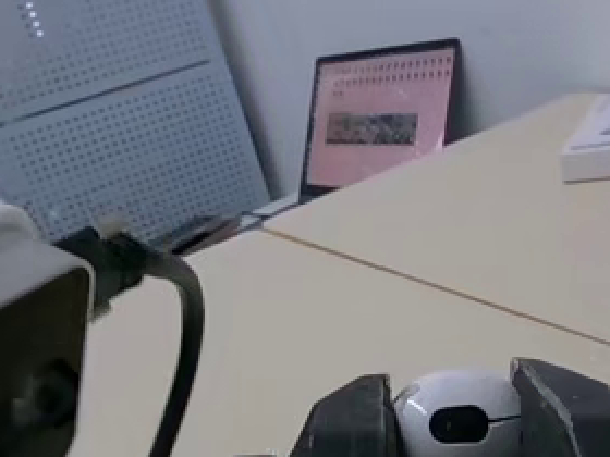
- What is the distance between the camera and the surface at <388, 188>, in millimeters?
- 748 mm
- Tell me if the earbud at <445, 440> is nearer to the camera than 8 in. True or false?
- True
